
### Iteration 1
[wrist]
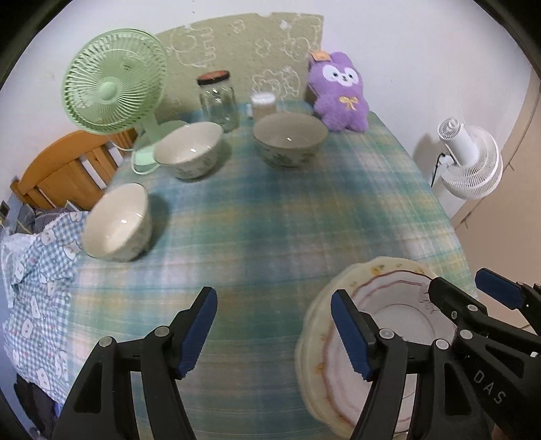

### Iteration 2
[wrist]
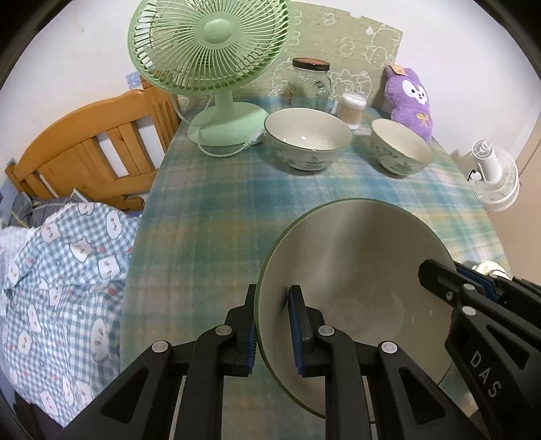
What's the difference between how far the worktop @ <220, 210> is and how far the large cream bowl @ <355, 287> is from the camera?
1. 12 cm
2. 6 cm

1

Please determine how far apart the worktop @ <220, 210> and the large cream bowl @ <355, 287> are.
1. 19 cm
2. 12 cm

1

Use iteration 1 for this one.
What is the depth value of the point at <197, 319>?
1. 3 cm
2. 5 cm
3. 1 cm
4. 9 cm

4

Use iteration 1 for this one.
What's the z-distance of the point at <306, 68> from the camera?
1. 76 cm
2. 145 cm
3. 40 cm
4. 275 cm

3

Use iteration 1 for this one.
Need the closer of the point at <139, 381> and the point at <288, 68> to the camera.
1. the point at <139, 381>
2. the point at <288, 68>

1

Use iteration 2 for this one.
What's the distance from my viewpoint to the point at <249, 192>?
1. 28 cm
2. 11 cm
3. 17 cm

1

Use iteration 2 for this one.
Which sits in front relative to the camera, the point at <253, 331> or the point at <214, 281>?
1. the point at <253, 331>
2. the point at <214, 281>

1

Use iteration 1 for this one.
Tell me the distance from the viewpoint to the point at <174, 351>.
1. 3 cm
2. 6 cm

2

